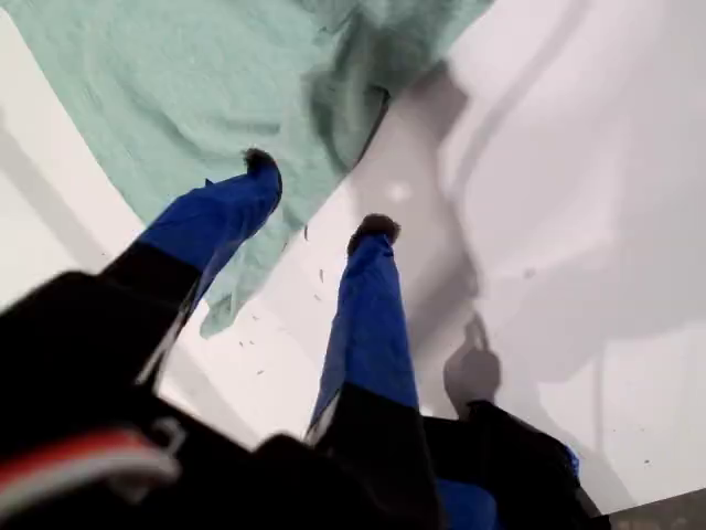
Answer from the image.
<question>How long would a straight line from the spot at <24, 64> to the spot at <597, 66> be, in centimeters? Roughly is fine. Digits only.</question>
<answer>33</answer>
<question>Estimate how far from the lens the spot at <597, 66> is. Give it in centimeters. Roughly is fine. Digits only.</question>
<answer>25</answer>
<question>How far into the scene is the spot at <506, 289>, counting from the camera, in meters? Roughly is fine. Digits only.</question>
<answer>0.31</answer>
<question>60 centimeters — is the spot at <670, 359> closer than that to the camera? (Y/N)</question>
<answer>Y.</answer>
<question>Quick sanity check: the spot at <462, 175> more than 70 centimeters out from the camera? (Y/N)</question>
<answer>N.</answer>
